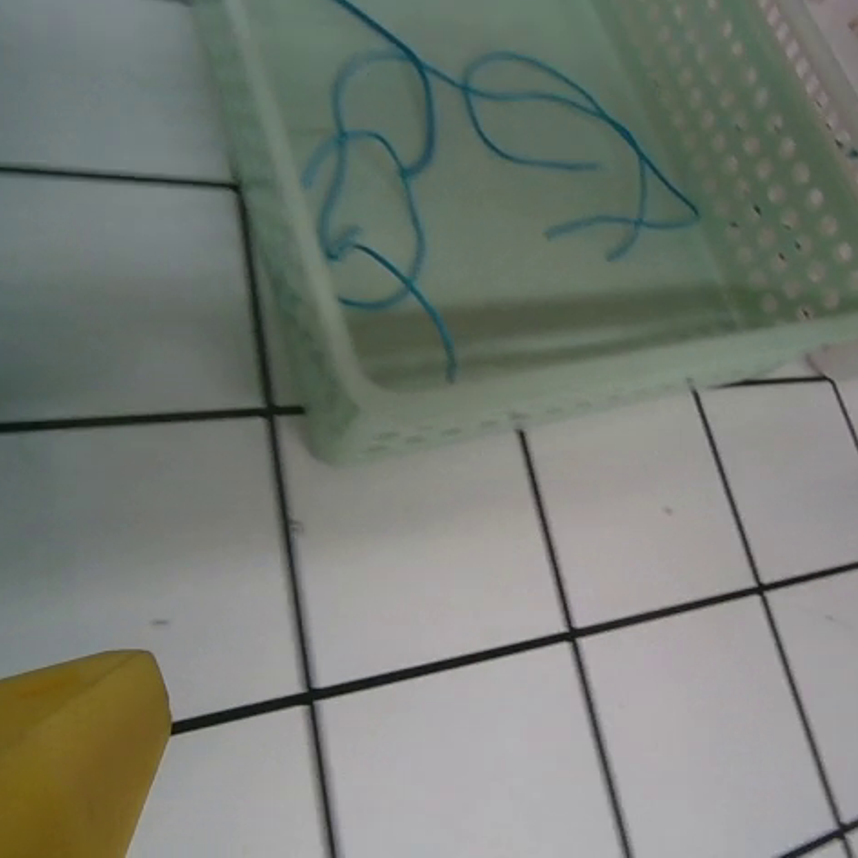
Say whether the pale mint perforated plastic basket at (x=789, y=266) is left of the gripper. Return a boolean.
false
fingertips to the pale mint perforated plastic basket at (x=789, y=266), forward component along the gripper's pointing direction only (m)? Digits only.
0.285
